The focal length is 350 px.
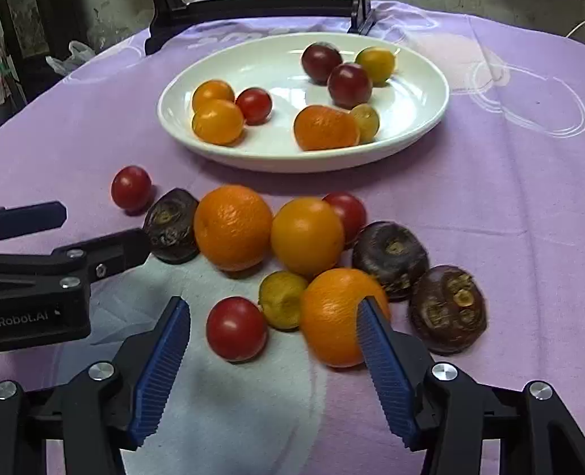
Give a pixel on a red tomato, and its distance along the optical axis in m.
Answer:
[237,329], 0.151 m

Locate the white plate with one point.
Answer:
(420, 123)

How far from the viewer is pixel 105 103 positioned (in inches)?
14.51

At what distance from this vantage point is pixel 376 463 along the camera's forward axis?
4.87 inches

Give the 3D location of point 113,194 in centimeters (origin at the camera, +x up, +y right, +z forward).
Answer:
(3.0, -12.8, 22.7)

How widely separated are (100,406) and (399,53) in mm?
376

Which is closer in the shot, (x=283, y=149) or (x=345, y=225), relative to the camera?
(x=345, y=225)

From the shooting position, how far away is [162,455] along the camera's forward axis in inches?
5.15

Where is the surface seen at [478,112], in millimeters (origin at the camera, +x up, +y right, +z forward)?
(112, 173, 275)

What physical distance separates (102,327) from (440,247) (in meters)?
0.203

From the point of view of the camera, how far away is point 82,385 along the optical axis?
6.7 centimetres

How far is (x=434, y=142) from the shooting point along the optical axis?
0.257 m

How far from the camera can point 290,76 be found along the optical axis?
0.340 meters

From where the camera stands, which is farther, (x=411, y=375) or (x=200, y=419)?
(x=200, y=419)

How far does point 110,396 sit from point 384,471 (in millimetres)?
115

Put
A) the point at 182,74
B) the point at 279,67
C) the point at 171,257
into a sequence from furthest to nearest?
1. the point at 279,67
2. the point at 182,74
3. the point at 171,257

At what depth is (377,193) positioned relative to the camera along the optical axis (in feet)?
0.745

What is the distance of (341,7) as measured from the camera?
41.5 cm

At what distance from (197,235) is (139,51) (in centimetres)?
49.6

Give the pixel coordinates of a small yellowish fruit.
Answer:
(282,301)

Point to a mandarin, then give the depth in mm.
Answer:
(337,316), 138 mm
